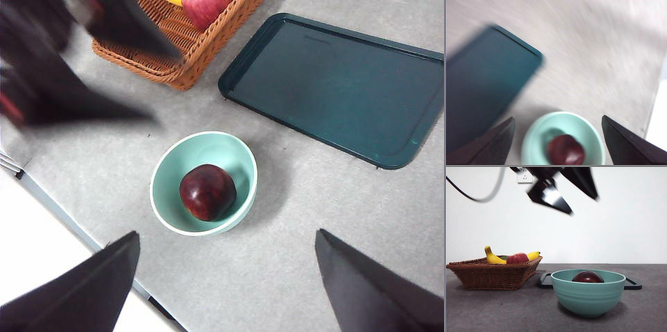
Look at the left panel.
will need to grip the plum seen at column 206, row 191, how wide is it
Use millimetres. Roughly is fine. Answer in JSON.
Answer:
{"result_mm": 57}
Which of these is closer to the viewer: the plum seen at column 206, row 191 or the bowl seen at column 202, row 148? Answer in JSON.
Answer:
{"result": "plum"}
